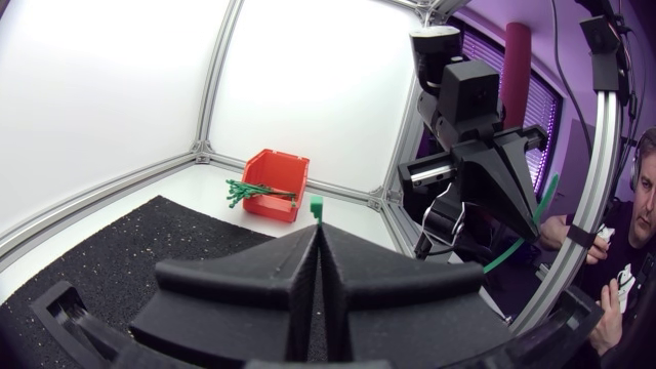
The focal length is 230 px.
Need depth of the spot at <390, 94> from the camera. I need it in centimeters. The spot at <390, 94> sits about 75.4 centimeters away.
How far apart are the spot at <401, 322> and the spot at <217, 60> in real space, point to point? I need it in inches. Close to 34.8 inches.
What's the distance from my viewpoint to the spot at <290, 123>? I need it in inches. It's roughly 31.2 inches from the lens.
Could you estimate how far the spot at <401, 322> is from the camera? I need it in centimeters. About 3.2 centimeters.
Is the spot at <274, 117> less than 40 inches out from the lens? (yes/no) Yes
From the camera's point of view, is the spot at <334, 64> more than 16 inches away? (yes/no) Yes
